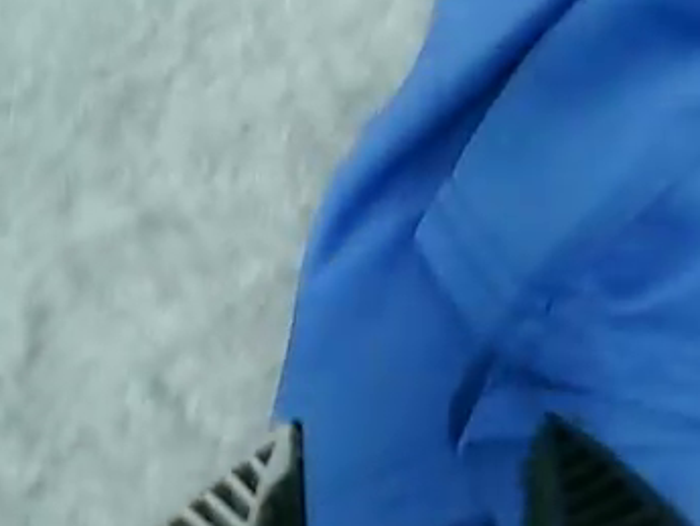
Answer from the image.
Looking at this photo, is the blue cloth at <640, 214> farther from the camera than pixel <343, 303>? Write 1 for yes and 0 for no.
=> 0
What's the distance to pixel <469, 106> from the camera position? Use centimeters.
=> around 21.0 cm
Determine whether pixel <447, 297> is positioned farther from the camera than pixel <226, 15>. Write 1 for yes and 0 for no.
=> 0
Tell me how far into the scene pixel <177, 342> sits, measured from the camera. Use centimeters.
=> around 24.4 cm
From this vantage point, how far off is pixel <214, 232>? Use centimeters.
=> around 25.5 cm
